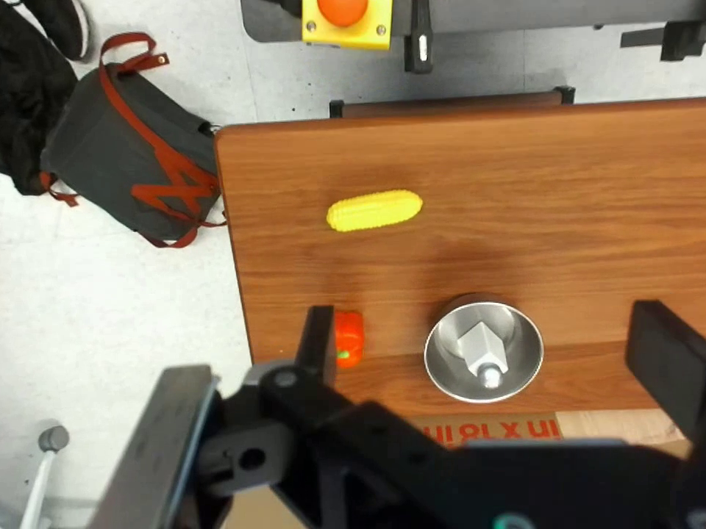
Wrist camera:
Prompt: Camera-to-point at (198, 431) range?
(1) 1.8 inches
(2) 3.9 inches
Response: (2) 3.9 inches

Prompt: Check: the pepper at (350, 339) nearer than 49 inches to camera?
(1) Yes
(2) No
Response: (1) Yes

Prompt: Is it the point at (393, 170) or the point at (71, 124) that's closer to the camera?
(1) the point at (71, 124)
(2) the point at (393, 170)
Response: (2) the point at (393, 170)

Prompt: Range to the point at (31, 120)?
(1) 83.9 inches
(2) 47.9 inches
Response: (2) 47.9 inches

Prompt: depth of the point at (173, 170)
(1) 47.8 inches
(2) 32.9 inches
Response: (1) 47.8 inches

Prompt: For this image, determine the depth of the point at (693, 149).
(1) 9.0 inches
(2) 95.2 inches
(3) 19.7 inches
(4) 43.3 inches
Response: (3) 19.7 inches

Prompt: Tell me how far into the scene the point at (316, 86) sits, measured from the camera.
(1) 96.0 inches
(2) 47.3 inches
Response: (2) 47.3 inches

